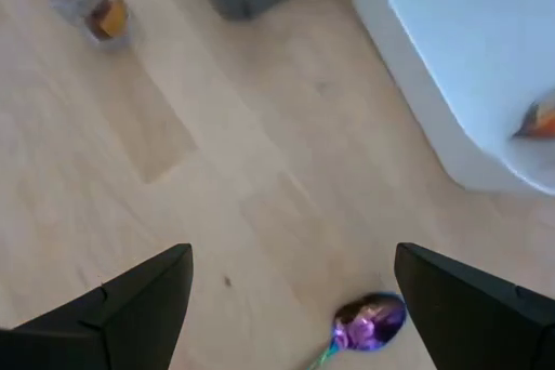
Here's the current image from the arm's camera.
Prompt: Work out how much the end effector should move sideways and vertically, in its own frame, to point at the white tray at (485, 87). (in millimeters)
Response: The gripper should go 139 millimeters right and 43 millimeters up.

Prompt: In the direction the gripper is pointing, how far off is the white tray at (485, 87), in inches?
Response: Approximately 5.7 inches.

